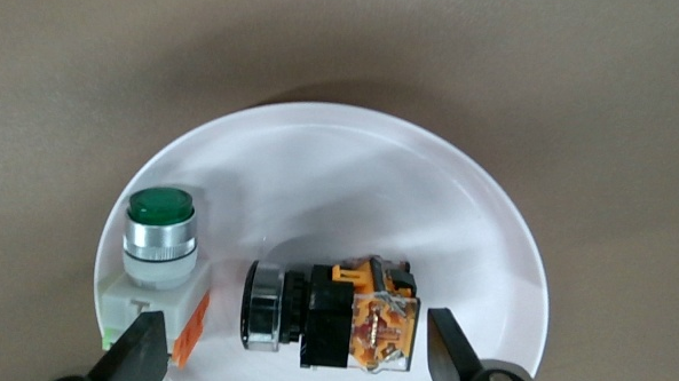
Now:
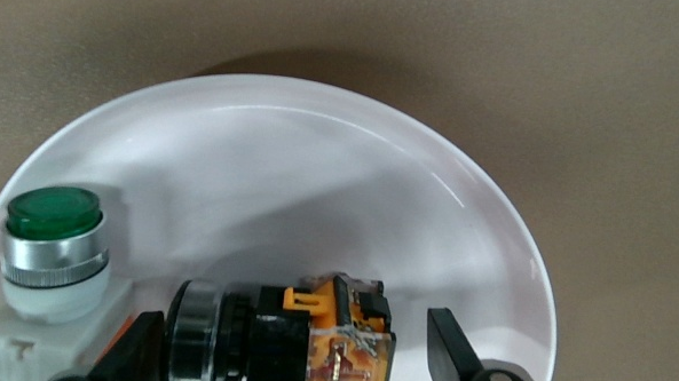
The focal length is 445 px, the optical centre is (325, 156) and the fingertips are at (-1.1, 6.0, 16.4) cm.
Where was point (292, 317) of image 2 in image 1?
[339, 287]
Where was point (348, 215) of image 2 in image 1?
[380, 208]
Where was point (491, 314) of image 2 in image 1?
[493, 278]
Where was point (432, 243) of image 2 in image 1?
[447, 229]
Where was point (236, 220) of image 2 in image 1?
[293, 212]
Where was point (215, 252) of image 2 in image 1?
[277, 237]
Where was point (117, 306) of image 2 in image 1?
[202, 280]
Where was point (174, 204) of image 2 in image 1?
[245, 201]
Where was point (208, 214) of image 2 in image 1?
[272, 208]
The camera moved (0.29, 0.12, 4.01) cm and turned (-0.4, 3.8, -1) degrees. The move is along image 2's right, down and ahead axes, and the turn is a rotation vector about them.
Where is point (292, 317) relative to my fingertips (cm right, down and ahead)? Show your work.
Same point in image 1: (339, 287)
Lens distortion: small
Without the rotation = (339, 287) rotated by (0.4, -3.8, 1) degrees = (307, 284)
Shift in y = 284 − 317 = -33 px
Pixels from centre = 284 − 156 = 128 px
Depth = (focal length × move down − pixels from centre × move ahead) / shift = (445 × 0.12 − 128 × 4.01) / (-33) = (53.4 − 513.28) / (-33) = -459.88 / (-33) = 13.9 cm
Right of the camera = (x − centre x) × depth / focal length = (292 − 325) × 13.9 / 445 = -1.0 cm
Down from the camera = (y − centre y) × depth / focal length = (317 − 156) × 13.9 / 445 = 5.0 cm
From the fingertips = (right, down, depth) − fingertips = (-1.0, 5.0, 13.9) − (-1.1, 6.0, 16.4) = (0.1, -1.0, -2.5) cm
Between the fingers? maybe
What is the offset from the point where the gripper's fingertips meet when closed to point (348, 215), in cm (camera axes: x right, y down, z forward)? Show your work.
Same point in image 1: (380, 208)
Lens distortion: small
Without the rotation = (380, 208) rotated by (0.4, -3.8, 1) degrees = (349, 205)
Shift in y = 205 − 215 = -10 px
Pixels from centre = 205 − 156 = 49 px
Depth = (focal length × move down − pixels from centre × move ahead) / shift = (445 × 0.12 − 49 × 4.01) / (-10) = (53.4 − 196.49) / (-10) = -143.09 / (-10) = 14.3 cm
Right of the camera = (x − centre x) × depth / focal length = (348 − 325) × 14.3 / 445 = 0.7 cm
Down from the camera = (y − centre y) × depth / focal length = (215 − 156) × 14.3 / 445 = 1.9 cm
From the fingertips = (right, down, depth) − fingertips = (0.7, 1.9, 14.3) − (-1.1, 6.0, 16.4) = (1.8, -4.1, -2.1) cm
Between the fingers? no
